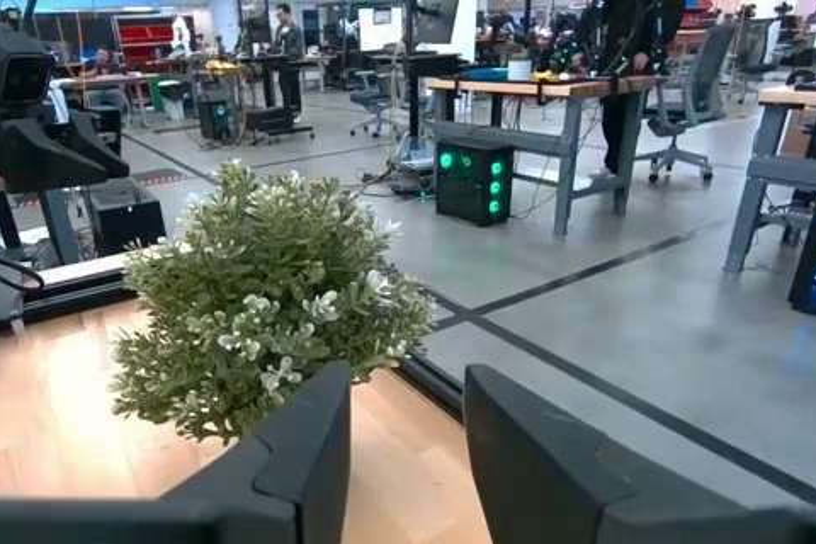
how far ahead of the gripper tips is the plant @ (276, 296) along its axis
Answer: about 6.9 inches
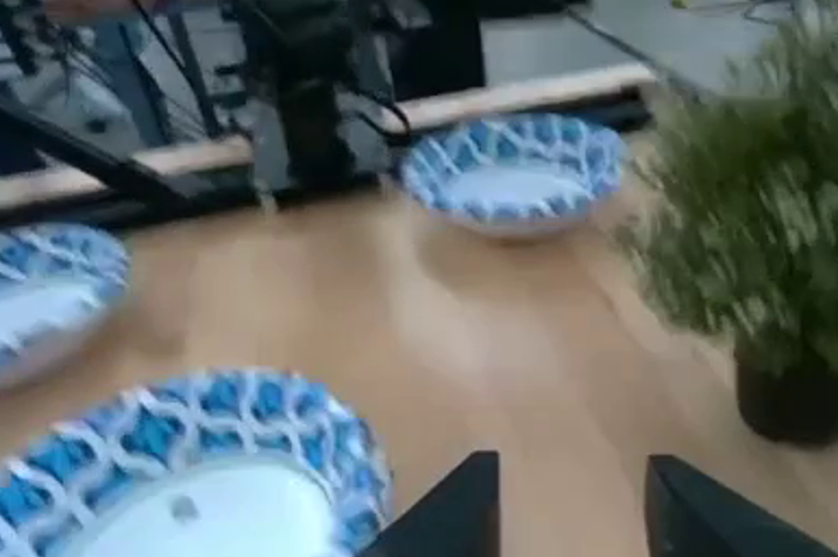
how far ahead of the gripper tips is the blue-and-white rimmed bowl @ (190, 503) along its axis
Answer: about 8.4 inches
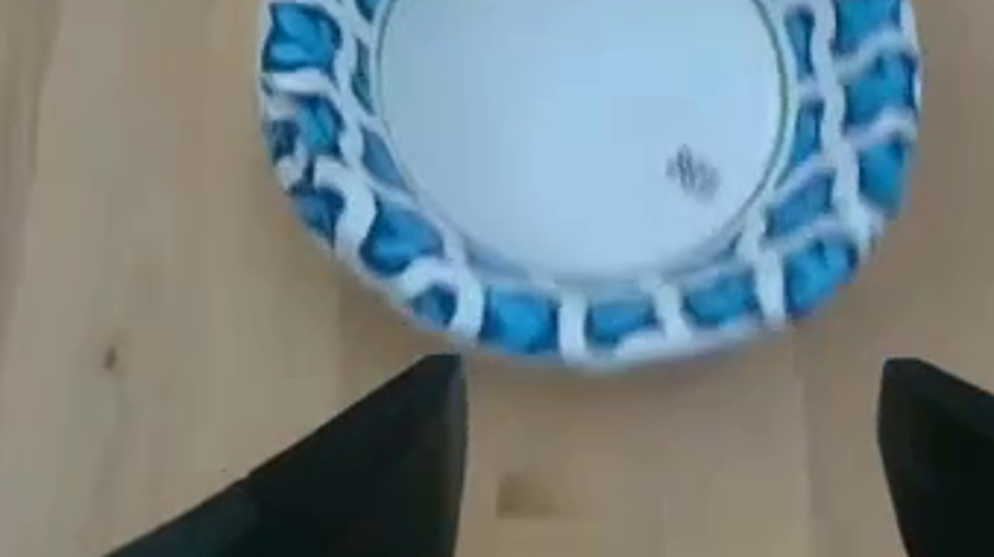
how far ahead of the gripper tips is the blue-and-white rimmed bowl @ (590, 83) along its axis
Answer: about 8.1 inches
